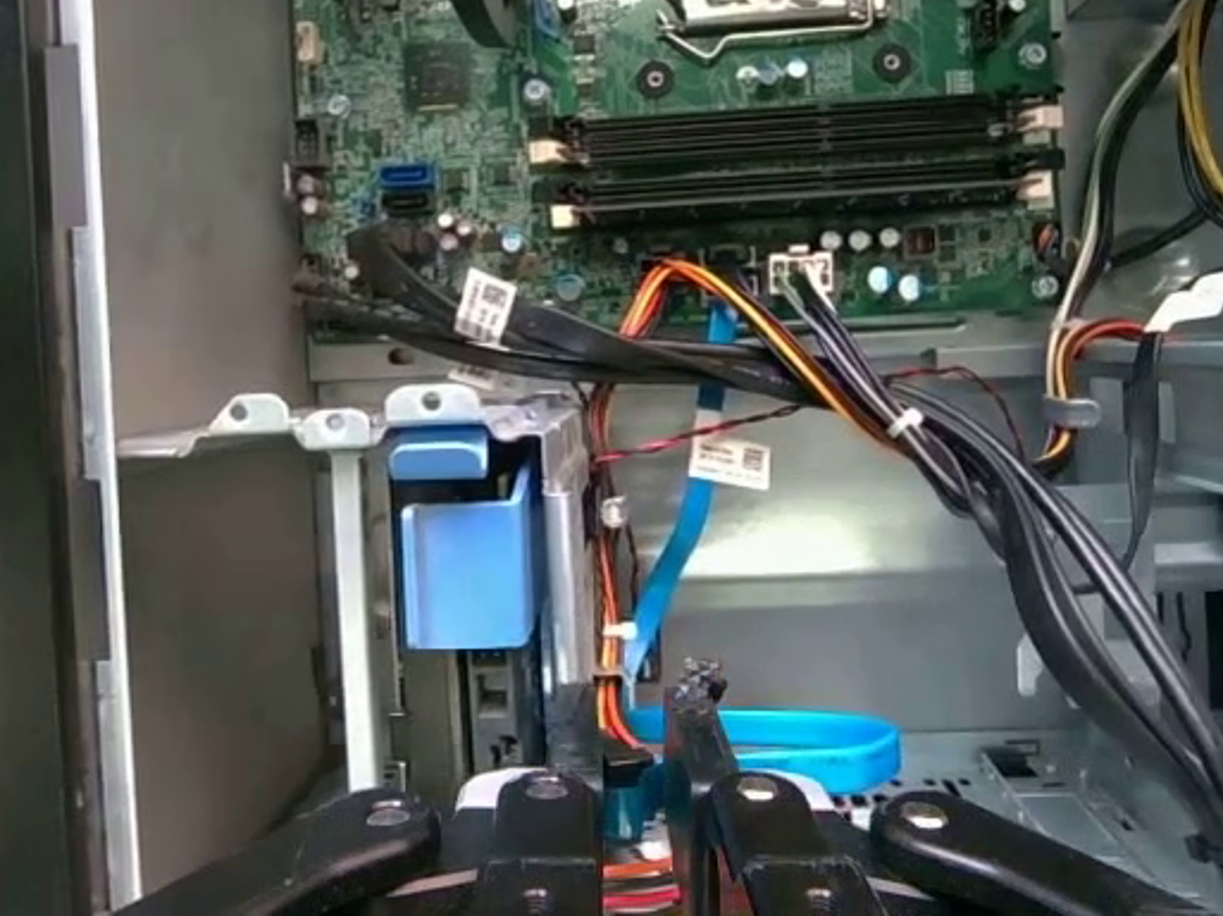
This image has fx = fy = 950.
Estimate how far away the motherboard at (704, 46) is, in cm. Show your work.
Physical span ≈ 24.1 cm
Edge pixels: (296, 46), (1052, 46)
Span in pixels = 1052 - 296 = 756 px
Distance = focal length × physical span / span in pixels = 950 × 24.1 / 756 = 30.3 cm
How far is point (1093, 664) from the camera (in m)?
0.194
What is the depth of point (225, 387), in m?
0.258
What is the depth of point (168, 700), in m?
0.219
